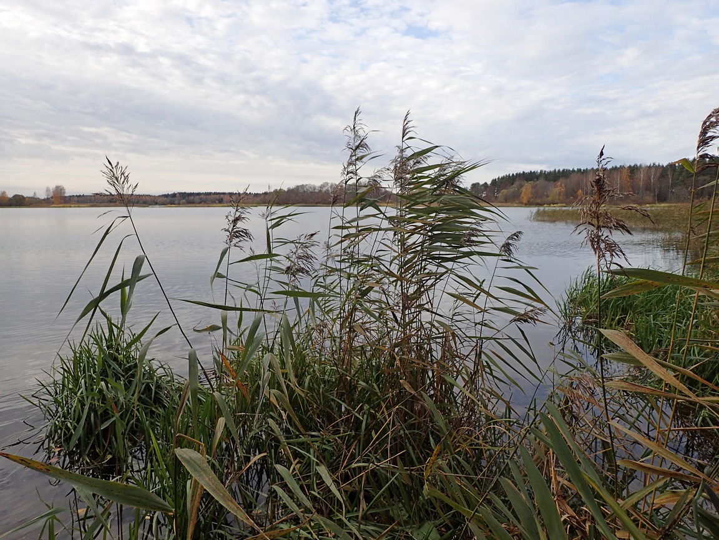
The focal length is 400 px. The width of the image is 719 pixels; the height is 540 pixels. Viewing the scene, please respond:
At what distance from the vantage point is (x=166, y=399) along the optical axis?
4.27 meters

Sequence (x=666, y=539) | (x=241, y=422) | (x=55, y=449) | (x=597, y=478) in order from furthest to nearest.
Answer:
(x=55, y=449) → (x=241, y=422) → (x=666, y=539) → (x=597, y=478)

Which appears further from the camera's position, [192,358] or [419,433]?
[419,433]

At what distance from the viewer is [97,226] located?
36.4 metres

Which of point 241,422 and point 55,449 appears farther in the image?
point 55,449

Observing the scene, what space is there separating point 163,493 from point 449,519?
5.86 feet

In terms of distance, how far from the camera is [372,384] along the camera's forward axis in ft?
9.87

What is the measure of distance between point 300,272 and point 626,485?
9.61 feet

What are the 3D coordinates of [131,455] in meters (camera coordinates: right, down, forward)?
(-1.98, 1.61, 3.51)

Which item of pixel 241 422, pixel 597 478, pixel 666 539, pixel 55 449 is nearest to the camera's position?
pixel 597 478

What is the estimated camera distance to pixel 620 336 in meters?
1.47

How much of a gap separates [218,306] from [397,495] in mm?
1700

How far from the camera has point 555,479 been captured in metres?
1.78

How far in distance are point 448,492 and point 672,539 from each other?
960 millimetres

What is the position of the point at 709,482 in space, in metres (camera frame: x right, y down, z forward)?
(1.20, 0.72, 1.38)

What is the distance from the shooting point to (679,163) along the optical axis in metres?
1.83

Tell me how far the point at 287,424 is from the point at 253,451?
2.05 ft

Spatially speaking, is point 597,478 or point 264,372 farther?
point 264,372

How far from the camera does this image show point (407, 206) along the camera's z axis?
307 centimetres

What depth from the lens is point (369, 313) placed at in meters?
3.07

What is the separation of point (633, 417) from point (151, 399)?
4.15 meters

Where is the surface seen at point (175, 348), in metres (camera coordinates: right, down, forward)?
(-3.31, 1.41, 7.27)

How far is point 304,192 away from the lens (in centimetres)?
577
